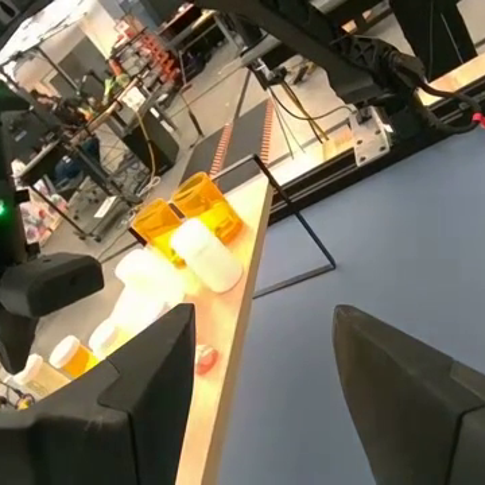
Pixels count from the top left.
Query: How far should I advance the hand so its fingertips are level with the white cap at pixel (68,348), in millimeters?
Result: Looking down the gripper's axis, the fingertips are behind the white cap at pixel (68,348) by 196 mm.
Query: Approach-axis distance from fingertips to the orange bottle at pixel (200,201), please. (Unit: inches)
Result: The approach-axis offset between the TCP and the orange bottle at pixel (200,201) is 12.3 in.
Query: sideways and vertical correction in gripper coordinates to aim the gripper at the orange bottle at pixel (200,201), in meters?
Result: Aligning the claw with the orange bottle at pixel (200,201) in the gripper's frame takes 0.036 m left and 0.047 m down.
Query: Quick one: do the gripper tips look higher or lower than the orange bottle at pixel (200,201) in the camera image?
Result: In the camera image, the gripper tips appear lower than the orange bottle at pixel (200,201).
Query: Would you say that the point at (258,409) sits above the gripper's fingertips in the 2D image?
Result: No.
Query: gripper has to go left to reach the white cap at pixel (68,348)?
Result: yes
